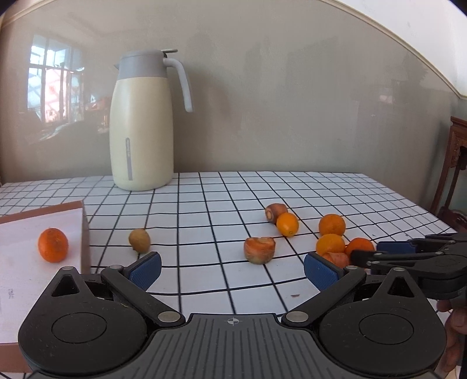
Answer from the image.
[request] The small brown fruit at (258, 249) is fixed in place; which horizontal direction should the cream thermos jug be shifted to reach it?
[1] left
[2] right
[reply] [2]
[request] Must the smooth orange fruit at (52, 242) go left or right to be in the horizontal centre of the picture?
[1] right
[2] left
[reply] [1]
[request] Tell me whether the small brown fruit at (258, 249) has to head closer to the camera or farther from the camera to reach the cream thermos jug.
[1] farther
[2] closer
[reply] [1]
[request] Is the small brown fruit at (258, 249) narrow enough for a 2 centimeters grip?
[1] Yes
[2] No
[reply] [2]
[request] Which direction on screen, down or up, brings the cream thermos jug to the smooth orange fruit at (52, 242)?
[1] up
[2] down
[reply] [2]
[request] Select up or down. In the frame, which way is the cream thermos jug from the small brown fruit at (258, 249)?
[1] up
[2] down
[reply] [1]
